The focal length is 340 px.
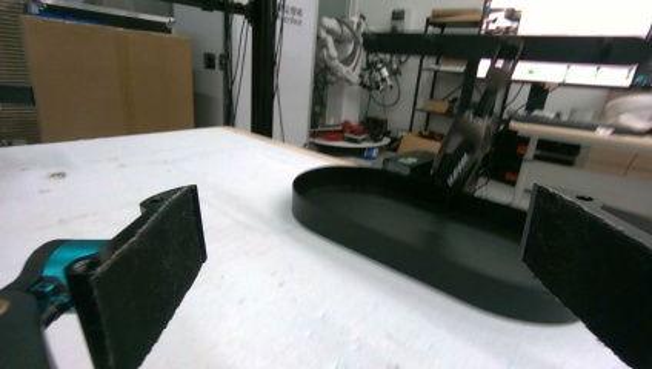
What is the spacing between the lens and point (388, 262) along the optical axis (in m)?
0.28

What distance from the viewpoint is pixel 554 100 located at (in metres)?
2.62

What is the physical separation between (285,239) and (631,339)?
26.4 centimetres

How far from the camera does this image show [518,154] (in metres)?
2.47

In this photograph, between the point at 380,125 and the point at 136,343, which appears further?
the point at 380,125

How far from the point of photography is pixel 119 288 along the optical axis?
6.0 cm

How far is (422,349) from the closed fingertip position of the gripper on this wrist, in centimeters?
13.2

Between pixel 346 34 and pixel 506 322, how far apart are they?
11.397 ft

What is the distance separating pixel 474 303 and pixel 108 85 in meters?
2.12

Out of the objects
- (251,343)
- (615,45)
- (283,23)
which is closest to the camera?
(251,343)

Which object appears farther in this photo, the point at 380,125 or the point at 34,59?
the point at 380,125

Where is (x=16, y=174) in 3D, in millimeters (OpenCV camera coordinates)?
(-383, -12, 411)

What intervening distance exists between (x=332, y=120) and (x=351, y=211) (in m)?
3.32

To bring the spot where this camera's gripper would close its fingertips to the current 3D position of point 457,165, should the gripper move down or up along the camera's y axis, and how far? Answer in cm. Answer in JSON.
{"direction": "up", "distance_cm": 2.6}

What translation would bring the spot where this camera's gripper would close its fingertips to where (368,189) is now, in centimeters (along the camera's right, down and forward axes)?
(4.8, 0.1, 33.1)

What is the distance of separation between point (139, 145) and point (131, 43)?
5.346 feet

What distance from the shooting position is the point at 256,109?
1582 millimetres

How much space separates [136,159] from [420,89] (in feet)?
11.65

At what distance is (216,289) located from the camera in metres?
0.23

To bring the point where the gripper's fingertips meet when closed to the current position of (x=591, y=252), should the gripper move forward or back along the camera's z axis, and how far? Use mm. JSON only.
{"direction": "back", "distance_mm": 41}

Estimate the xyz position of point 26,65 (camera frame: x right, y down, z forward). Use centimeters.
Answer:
(-148.2, -59.0, 164.9)

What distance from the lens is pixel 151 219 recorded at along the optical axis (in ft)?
0.23

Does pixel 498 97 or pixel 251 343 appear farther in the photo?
pixel 498 97

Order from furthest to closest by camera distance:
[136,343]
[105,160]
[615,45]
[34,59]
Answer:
[34,59] → [105,160] → [615,45] → [136,343]

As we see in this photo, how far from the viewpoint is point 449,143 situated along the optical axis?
0.35 metres

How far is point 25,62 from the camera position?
1684mm

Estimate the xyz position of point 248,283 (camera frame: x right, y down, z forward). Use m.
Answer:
(-0.056, 0.072, 0.242)
